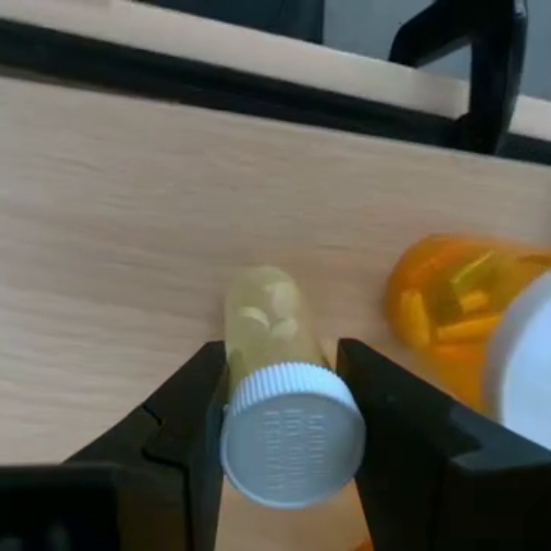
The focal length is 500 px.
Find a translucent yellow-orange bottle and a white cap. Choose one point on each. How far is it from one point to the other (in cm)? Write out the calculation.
Translucent yellow-orange bottle: pixel (462, 274), depth ≈ 13.4 cm
White cap: pixel (293, 443), depth ≈ 7.8 cm
Difference across the image ≈ 5.8 cm
Depth difference = 13.4 − 7.8 = 5.6 cm
Total distance = √(difference across the image² + depth difference²) = √(5.8² + 5.6²) = 8.1 cm
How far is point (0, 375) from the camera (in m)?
0.143
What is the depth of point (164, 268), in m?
0.140
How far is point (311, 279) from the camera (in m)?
0.143
